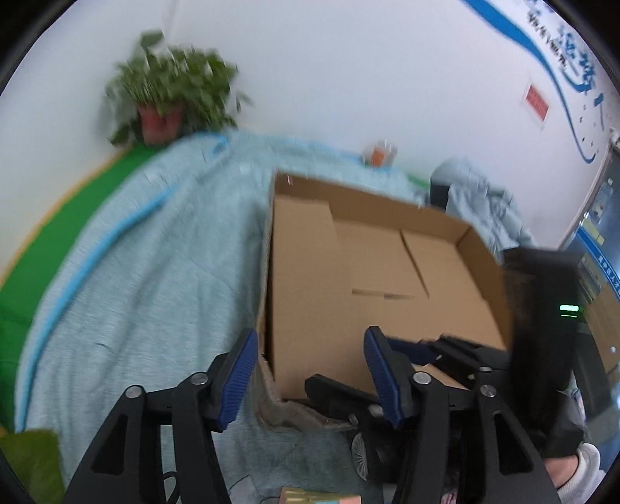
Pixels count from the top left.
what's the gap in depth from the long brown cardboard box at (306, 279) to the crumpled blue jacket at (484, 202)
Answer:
0.268 metres
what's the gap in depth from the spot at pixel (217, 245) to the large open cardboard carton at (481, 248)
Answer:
0.119 metres
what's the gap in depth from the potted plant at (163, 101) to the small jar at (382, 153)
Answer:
0.367 metres
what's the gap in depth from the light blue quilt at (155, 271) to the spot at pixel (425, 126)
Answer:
0.511 metres
